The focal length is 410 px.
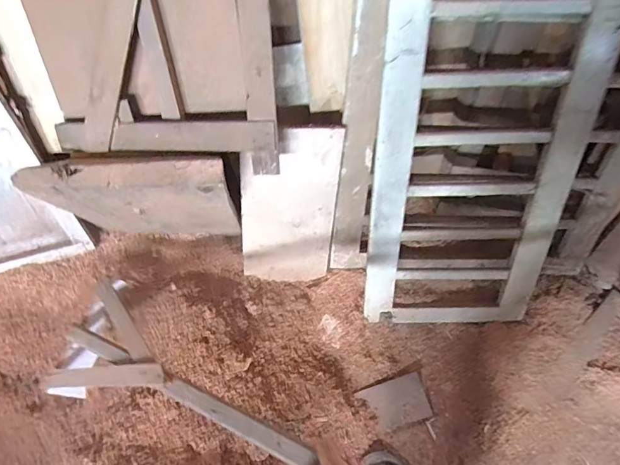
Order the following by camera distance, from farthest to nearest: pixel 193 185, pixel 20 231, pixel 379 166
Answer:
pixel 20 231 > pixel 379 166 > pixel 193 185

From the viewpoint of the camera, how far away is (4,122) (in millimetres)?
773

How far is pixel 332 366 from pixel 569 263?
655 millimetres

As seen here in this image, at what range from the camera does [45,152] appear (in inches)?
34.18

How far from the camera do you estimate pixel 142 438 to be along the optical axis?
84.2 cm

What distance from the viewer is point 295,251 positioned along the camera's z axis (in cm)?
102.5

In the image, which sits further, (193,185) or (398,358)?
(398,358)

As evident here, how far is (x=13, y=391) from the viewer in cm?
97.3

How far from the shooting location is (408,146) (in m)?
0.818

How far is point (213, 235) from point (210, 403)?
1.655 feet

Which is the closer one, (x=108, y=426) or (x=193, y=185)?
(x=193, y=185)

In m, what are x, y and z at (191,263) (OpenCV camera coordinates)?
(-0.310, 0.082, 1.056)

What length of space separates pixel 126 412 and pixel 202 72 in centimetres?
72.4

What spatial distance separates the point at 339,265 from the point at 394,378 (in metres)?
0.312

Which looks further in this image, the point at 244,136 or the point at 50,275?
the point at 50,275

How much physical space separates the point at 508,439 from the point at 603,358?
0.305 m

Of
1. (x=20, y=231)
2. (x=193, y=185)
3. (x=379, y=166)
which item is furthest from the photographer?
(x=20, y=231)

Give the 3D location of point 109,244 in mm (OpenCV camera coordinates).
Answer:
(-525, 32, 1044)

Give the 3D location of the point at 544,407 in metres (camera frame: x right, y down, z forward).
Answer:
(0.551, 0.412, 1.008)

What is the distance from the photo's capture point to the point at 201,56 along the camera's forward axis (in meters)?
0.717

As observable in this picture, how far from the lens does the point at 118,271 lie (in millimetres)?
1005

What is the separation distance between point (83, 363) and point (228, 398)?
0.330 m

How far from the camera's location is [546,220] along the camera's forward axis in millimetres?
917
